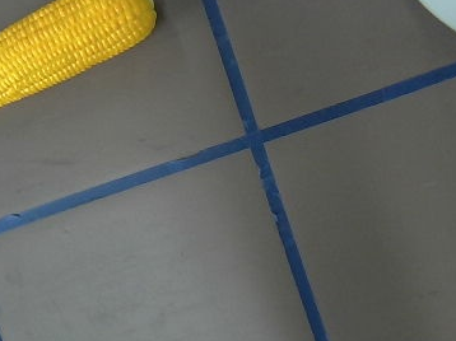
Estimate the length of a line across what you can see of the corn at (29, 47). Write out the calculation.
True size ≈ 4.7 cm
Edges: (16, 22), (50, 86)
Size in the image = √((50 - 16)² + (86 - 22)²) = 72 px
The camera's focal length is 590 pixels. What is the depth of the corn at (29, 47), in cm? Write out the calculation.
Depth = focal length · true size / size in the image = 590 · 4.7 / 72 = 38.5 cm
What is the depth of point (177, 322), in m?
0.454
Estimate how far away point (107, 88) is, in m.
0.436
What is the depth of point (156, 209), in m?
0.444
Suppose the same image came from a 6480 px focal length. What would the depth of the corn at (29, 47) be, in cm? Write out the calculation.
Depth = focal length · true size / size in the image = 6480 · 4.7 / 72 = 423.0 cm
